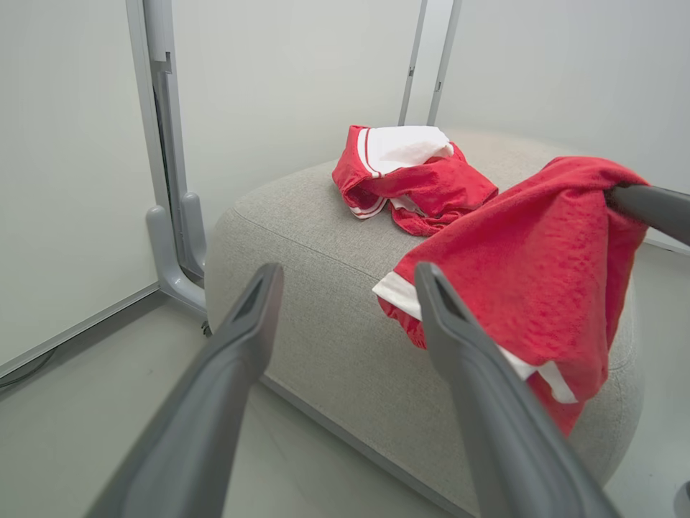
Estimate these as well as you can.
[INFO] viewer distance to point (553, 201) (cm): 19
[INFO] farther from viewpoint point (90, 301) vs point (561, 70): point (561, 70)
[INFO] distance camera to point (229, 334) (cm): 8
